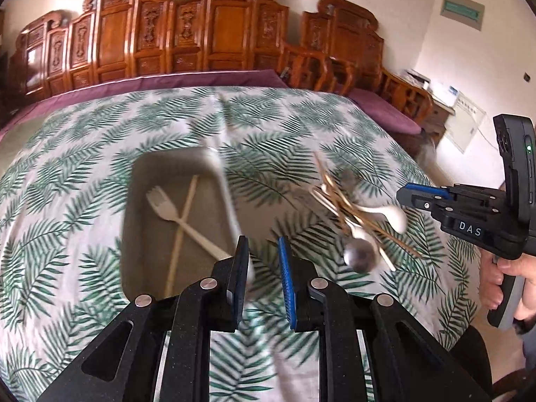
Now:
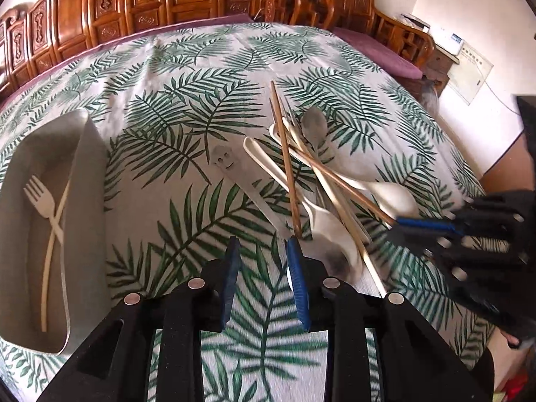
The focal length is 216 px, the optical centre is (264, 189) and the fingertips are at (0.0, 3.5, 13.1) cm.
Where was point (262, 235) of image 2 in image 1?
[328, 238]
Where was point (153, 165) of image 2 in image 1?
[258, 195]
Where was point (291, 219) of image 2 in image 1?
[342, 231]
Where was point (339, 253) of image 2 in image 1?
[367, 247]
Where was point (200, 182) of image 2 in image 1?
[291, 208]
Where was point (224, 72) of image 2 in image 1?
[285, 136]
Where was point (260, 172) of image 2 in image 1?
[322, 205]
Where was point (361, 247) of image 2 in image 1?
[378, 245]
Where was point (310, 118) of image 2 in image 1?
[346, 175]
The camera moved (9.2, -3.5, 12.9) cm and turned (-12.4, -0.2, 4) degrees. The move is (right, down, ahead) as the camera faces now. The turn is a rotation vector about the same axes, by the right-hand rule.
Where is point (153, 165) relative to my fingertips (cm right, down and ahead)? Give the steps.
Match in image 1: (258, 195)
Lens distortion: too large to triangulate
Depth ~ 17.8 cm
Right of the camera ~ -10.1 cm
Down from the camera ~ -2.2 cm
From the fingertips = (right, down, depth) - fingertips = (-10.1, -2.2, 17.8) - (0.0, 3.5, 13.1) = (-10.1, -5.7, 4.7) cm
If I closed now, would that point be between the fingertips? no
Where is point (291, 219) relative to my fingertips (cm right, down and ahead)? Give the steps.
Match in image 1: (342, 231)
Lens distortion: too large to triangulate
Depth ~ 16.6 cm
Right of the camera ~ 2.2 cm
Down from the camera ~ 2.4 cm
From the fingertips = (right, down, depth) - fingertips = (2.2, 2.4, 16.6) - (0.0, 3.5, 13.1) = (2.2, -1.1, 3.5) cm
If I closed now, would that point be between the fingertips? no
